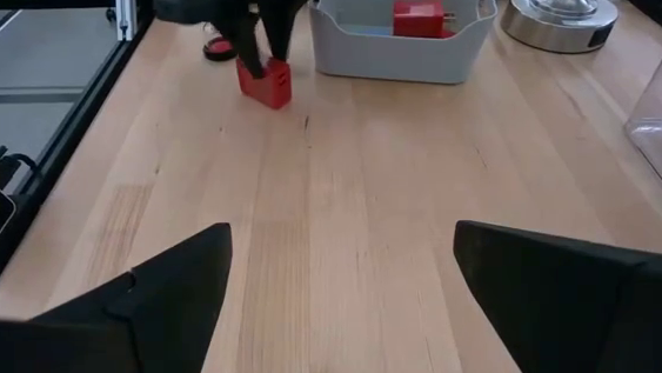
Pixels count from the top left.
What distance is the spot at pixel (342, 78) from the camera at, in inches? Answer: 18
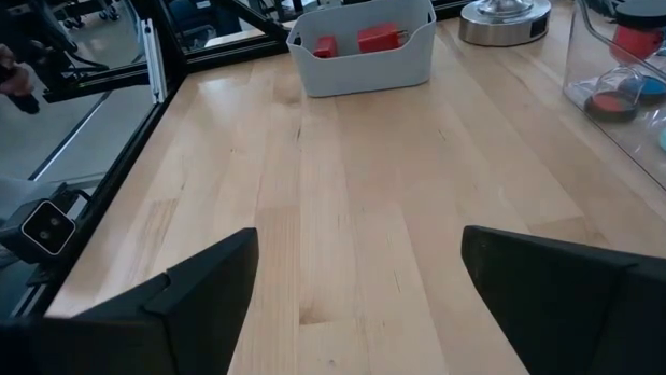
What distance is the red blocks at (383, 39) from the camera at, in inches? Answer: 19
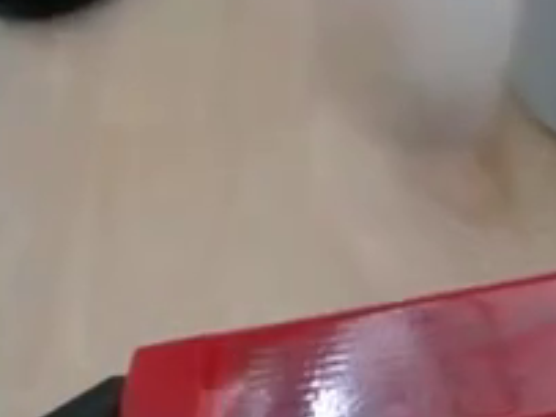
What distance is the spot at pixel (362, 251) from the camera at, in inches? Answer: 7
